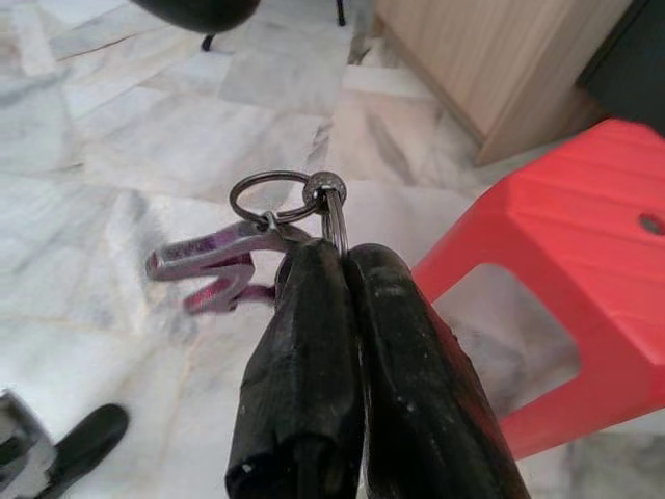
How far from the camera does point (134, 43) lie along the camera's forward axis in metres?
1.214

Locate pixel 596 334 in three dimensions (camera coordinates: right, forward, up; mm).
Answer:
(260, 406, -90)

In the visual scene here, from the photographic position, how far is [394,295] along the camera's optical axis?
70 millimetres

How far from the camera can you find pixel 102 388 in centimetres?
71.9

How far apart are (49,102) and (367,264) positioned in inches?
50.32

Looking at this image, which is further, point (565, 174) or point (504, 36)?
point (504, 36)

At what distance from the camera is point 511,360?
0.823 m

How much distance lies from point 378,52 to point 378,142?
366 mm

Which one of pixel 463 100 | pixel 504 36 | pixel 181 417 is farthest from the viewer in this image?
pixel 463 100

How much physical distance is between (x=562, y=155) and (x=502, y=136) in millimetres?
514

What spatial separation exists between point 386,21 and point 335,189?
1.244 metres

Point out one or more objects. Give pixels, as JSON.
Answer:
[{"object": "keys", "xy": [272, 198]}]

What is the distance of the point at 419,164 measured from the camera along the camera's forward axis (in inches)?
40.97

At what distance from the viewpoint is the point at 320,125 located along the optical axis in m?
1.078

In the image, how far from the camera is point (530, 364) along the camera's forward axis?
32.43 inches

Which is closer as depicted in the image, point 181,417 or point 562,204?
point 562,204

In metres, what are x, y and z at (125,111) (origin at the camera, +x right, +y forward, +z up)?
(-0.529, 1.070, 0.336)

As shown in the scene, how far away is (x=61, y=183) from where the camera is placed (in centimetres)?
94.8
